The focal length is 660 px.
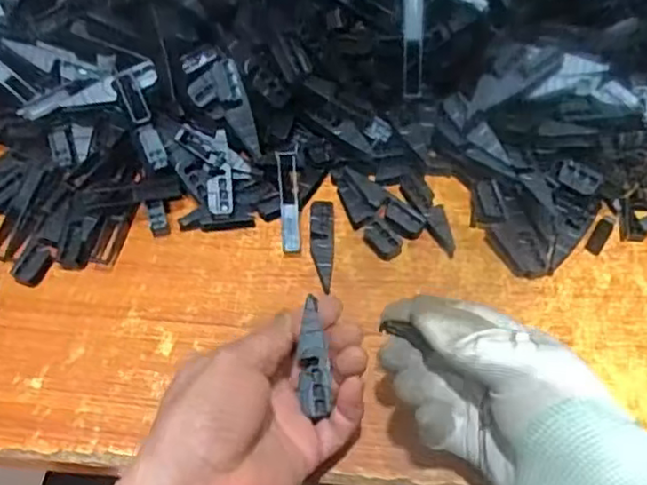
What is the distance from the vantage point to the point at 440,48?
0.452m

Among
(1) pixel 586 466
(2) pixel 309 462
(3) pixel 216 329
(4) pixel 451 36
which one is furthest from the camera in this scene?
(4) pixel 451 36

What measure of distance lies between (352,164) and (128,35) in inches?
6.78

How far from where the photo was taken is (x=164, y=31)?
16.65 inches

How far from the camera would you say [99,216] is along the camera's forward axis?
1.418 feet

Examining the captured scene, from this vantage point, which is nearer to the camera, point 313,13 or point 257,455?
point 257,455

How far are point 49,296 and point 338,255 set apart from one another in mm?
187

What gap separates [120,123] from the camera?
1.447 ft

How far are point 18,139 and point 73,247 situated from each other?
0.344 feet

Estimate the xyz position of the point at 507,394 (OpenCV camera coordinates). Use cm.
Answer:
(8.2, 6.8, 29.5)

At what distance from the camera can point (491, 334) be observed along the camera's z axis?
0.313 meters

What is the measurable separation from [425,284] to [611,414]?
0.166 m

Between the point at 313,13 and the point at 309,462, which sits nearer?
the point at 309,462

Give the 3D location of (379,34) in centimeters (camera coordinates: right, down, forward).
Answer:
(3.9, -14.4, 45.4)

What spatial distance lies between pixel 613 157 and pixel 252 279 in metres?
0.261

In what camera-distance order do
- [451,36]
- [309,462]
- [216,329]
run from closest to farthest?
1. [309,462]
2. [216,329]
3. [451,36]

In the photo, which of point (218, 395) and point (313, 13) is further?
point (313, 13)

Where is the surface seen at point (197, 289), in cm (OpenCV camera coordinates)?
(-8.1, 3.0, 42.5)

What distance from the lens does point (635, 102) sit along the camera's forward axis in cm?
46.4

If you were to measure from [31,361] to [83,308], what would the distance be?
0.043 meters

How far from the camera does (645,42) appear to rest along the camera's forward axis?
1.542 feet

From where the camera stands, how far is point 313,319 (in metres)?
0.369

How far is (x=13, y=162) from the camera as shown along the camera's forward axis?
469mm
